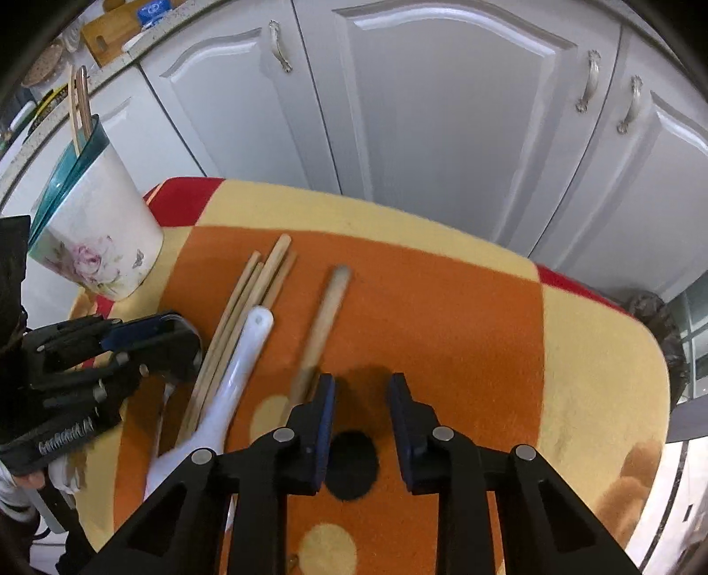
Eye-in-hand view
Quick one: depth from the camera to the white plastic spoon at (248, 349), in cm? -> Maybe 13.5 centimeters.
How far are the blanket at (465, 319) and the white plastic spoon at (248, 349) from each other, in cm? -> Best guess: 11.4 centimeters.
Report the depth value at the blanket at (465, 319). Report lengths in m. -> It's roughly 0.134 meters from the lens.
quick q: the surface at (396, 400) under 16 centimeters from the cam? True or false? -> true
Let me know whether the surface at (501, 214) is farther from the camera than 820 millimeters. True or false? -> false
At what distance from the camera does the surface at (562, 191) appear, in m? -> Estimated at 0.329 meters.
